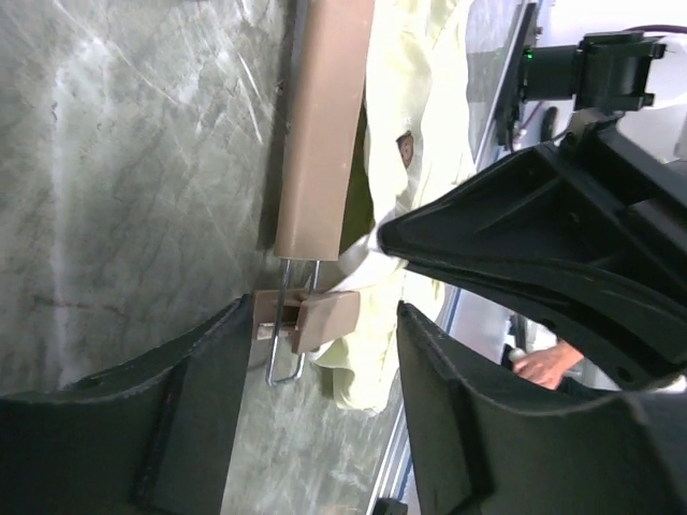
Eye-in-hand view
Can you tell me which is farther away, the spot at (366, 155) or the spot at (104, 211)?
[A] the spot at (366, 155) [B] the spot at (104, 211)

A

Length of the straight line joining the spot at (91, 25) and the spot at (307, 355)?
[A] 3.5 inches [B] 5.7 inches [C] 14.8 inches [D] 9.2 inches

B

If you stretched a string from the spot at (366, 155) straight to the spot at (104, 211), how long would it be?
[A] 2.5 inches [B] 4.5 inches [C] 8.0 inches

B

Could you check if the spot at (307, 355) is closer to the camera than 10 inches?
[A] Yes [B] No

A

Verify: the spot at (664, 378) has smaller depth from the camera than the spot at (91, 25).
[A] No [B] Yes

A

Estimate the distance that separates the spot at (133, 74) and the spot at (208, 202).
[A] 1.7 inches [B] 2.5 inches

A

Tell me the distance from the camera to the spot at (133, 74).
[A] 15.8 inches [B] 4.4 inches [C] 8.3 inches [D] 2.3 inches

B

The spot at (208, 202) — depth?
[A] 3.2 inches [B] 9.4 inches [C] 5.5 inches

C

